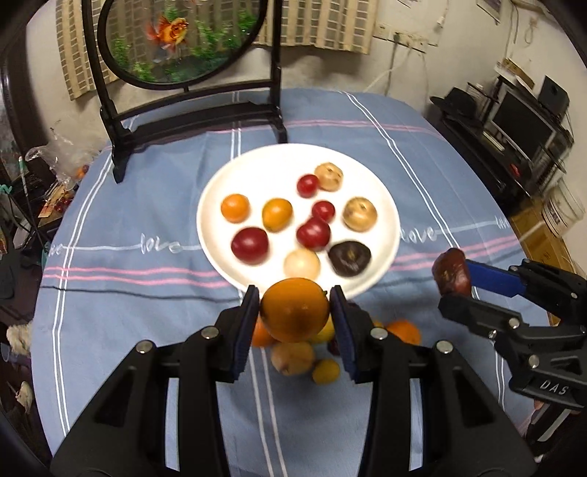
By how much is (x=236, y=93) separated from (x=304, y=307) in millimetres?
605

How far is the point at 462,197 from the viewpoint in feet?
1.11

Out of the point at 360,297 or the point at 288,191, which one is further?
the point at 288,191

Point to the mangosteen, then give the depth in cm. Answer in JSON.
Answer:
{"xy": [451, 271], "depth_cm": 10.5}

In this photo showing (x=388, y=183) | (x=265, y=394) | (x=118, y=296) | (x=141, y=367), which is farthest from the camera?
(x=388, y=183)

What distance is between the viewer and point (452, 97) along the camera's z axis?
31.78 inches

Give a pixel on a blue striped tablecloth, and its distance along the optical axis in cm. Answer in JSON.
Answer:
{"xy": [146, 293], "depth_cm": 22.2}

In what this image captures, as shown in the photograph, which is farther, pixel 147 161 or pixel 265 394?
pixel 147 161

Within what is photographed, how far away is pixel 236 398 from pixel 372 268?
0.658 feet

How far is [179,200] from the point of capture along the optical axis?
301 mm

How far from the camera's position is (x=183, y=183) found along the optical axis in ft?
1.05

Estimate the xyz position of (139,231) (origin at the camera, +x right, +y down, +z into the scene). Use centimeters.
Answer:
(-22.0, -0.1, 26.8)

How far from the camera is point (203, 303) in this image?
0.22 metres

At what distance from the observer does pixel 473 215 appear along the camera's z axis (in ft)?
1.04

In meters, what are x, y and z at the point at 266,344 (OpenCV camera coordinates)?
(-0.025, 0.105, 0.192)

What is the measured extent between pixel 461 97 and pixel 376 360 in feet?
4.35

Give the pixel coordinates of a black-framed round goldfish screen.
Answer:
[176,40]

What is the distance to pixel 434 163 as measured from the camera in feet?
1.27

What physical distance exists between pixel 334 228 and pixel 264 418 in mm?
238

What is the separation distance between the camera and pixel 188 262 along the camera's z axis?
250mm

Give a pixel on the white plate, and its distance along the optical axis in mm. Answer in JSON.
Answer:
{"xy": [381, 191], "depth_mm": 299}
